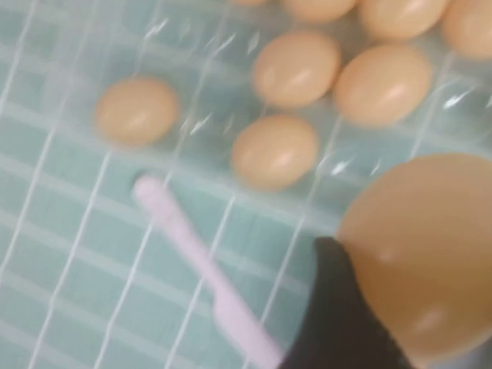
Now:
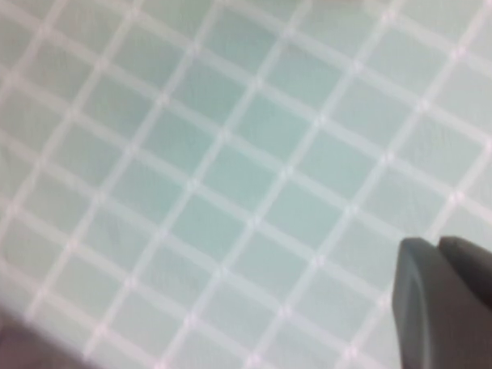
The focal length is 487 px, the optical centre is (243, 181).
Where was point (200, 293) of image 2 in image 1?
out of view
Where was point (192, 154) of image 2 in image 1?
out of view
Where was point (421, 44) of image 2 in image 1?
out of view
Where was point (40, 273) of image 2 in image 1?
out of view
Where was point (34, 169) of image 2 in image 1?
out of view
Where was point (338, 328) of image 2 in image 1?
out of view
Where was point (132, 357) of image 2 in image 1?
out of view
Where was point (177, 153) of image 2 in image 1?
out of view
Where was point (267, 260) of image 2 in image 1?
out of view
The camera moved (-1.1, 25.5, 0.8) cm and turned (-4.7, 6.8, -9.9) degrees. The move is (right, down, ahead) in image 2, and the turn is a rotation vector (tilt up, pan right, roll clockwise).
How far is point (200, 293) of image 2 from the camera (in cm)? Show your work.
Match in image 1: out of view, so can't triangulate
Estimated depth ≈ 31.8 cm
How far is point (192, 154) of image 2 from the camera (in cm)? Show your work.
Match in image 1: out of view, so can't triangulate
Estimated depth ≈ 31.8 cm
